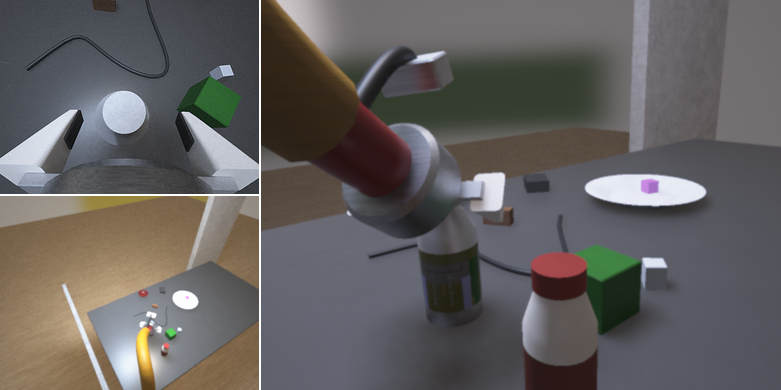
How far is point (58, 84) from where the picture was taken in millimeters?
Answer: 208 mm
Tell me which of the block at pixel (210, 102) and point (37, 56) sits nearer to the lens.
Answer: the block at pixel (210, 102)
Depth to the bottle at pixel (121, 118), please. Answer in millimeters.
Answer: 83 mm
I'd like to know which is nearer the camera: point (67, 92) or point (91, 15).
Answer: point (67, 92)
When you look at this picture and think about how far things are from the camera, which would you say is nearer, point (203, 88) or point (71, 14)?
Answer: point (203, 88)
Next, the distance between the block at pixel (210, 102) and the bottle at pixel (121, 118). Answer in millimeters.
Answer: 144 mm
